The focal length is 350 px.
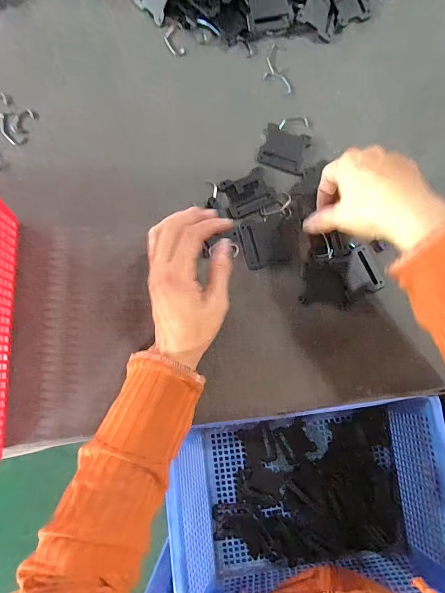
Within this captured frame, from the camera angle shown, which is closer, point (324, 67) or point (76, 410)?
point (76, 410)

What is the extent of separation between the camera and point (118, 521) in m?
0.273

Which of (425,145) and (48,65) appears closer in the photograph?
(425,145)

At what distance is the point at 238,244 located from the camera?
1.231 ft

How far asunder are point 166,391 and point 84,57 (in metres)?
0.372

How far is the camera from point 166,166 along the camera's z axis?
15.91 inches

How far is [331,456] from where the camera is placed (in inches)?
16.97

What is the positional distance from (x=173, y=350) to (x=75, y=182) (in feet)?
0.713

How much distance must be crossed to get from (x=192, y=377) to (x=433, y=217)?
230 millimetres

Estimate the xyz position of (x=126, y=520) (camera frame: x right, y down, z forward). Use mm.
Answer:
(-76, 183, 275)

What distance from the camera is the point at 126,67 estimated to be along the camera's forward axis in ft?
1.429

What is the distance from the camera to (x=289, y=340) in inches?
13.96

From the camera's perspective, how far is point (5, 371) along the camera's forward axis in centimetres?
35.9

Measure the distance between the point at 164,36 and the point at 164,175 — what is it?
0.535 feet

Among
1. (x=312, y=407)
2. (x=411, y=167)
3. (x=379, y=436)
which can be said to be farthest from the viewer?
(x=379, y=436)

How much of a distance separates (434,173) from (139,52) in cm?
34.8

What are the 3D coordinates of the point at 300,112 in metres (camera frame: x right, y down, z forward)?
(0.091, -0.197, 0.407)

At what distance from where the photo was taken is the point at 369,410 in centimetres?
43.9

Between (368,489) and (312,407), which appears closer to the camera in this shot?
(312,407)

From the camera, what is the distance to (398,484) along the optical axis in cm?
40.6

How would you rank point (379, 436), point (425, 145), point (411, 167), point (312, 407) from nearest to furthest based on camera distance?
point (411, 167)
point (312, 407)
point (425, 145)
point (379, 436)

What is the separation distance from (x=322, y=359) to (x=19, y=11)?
1.642 ft

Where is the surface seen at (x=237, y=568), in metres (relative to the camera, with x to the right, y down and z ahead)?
(0.020, 0.352, 0.411)
